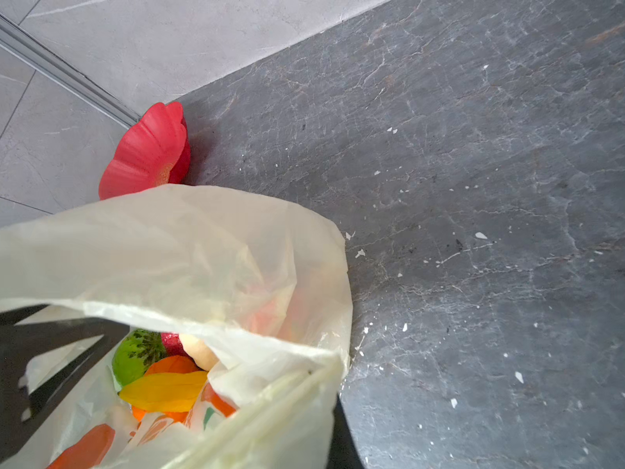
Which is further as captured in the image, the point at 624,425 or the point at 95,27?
the point at 95,27

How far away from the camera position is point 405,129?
30.1 centimetres

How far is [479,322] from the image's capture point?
0.213m

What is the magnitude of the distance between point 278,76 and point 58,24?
1.512 ft

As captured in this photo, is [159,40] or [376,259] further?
[159,40]

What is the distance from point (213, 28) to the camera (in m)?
0.481

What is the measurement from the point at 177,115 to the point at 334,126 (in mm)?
313

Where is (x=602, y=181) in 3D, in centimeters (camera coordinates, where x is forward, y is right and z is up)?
(20.1, 23.1, 3.9)

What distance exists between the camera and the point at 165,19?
0.482 m

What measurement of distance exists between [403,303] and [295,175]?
21.1cm

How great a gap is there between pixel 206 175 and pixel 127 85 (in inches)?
15.54

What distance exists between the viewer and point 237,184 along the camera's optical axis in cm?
41.5

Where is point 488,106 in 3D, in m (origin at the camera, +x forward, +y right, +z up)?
(0.263, 0.180, 0.122)

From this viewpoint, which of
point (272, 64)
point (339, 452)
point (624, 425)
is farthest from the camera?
point (272, 64)

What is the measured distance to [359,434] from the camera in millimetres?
231

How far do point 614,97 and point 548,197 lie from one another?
0.317 feet

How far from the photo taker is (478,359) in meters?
0.206

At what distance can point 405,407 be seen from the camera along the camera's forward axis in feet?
0.722

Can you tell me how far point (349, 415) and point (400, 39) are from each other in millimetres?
421

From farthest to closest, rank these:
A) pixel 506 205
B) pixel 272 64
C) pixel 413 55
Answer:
pixel 272 64 > pixel 413 55 > pixel 506 205

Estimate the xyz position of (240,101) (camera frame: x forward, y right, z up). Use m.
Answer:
(0.484, -0.132, 0.227)

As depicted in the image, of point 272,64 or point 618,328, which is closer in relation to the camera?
point 618,328

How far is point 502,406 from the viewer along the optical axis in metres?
0.191
